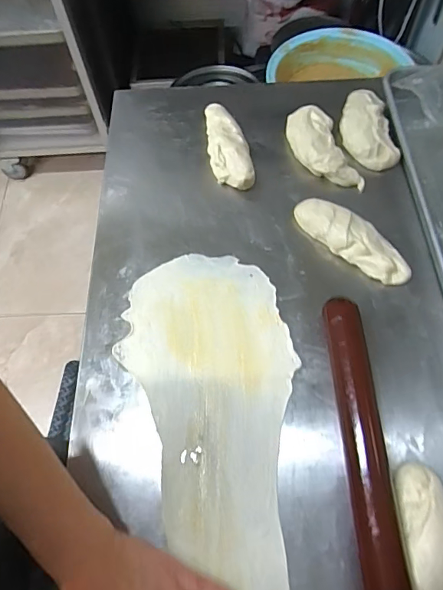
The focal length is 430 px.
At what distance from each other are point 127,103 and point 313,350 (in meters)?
0.491

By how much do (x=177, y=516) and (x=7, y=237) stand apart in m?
1.483

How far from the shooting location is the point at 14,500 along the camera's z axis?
0.320 meters

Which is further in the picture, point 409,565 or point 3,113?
point 3,113

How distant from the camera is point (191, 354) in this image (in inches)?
18.81

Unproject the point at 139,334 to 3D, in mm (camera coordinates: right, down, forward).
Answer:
(-94, 45, 489)

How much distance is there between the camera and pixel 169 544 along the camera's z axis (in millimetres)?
396

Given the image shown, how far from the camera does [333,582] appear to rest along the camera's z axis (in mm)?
381

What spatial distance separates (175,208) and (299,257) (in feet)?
0.597

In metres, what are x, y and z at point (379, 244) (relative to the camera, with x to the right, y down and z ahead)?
(0.189, -0.061, 0.508)

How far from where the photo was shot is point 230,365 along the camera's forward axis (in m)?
0.470

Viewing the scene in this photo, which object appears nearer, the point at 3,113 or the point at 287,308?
the point at 287,308

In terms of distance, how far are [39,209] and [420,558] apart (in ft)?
5.456

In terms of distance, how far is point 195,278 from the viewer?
0.520 m

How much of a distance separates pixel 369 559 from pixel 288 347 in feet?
0.693

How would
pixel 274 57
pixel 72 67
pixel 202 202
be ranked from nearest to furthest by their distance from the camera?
pixel 202 202 → pixel 274 57 → pixel 72 67

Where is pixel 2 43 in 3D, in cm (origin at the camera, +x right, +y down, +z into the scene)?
(-66.4, -76.4, 129.3)

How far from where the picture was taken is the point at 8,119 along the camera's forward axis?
59.41 inches

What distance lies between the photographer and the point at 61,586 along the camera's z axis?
33.2 cm

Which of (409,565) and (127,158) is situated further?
(127,158)

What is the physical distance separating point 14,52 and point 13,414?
137.4 centimetres

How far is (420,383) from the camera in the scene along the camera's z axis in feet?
1.516

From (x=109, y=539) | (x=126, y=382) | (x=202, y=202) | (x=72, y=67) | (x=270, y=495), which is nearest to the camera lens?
(x=109, y=539)
